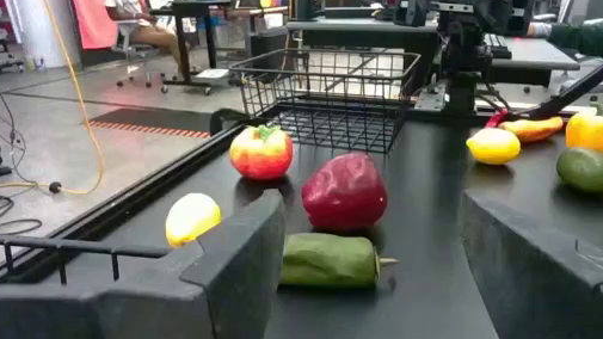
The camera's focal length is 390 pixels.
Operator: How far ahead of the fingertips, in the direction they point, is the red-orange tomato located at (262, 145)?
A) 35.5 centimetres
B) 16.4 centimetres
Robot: A) 35.5 centimetres
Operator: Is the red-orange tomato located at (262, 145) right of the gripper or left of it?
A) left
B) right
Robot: A) left
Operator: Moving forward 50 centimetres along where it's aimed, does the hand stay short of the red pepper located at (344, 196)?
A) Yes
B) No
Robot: B) No
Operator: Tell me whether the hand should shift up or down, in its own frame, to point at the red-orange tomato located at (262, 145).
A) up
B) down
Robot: B) down
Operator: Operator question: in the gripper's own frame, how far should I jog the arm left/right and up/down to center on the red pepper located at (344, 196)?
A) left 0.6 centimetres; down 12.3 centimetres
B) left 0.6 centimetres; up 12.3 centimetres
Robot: A) left 0.6 centimetres; down 12.3 centimetres
